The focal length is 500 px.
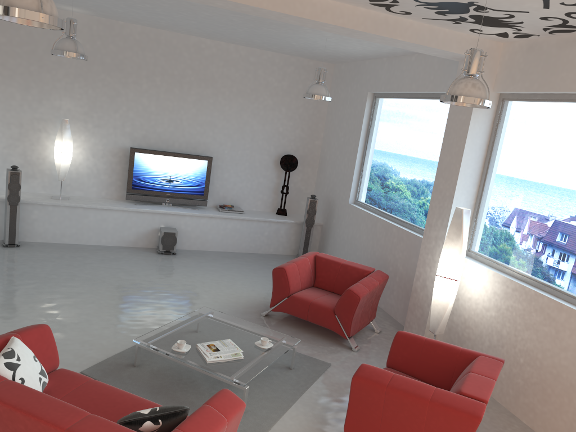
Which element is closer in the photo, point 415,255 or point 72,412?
point 72,412

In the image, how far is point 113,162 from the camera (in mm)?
8305

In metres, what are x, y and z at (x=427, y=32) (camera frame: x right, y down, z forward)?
(1.37, -1.81, 4.90)

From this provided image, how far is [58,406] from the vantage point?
265 centimetres

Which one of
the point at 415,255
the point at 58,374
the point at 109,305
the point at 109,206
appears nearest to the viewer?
the point at 58,374

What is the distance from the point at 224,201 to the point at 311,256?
309cm

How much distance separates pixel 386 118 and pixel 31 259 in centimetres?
547

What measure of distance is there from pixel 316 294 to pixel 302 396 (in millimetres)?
1718

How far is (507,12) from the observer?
403cm

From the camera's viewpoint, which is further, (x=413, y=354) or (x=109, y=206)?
(x=109, y=206)

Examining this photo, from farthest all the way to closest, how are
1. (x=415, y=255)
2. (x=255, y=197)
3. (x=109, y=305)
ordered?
(x=255, y=197)
(x=415, y=255)
(x=109, y=305)

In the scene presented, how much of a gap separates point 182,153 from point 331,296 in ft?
12.7

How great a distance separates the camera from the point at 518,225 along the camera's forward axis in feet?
16.4

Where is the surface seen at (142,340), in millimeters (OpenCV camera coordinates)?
(-1297, 1107, 4451)

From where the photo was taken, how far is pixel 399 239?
6.75 m

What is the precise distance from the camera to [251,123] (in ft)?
29.2

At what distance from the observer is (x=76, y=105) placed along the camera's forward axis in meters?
7.93

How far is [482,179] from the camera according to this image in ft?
18.0

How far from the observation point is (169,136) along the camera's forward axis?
849 centimetres

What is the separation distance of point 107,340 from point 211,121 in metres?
4.71

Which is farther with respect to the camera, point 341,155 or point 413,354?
point 341,155

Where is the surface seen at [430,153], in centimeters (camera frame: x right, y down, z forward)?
(184, -81, 645)

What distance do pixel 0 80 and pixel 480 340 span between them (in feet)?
24.7
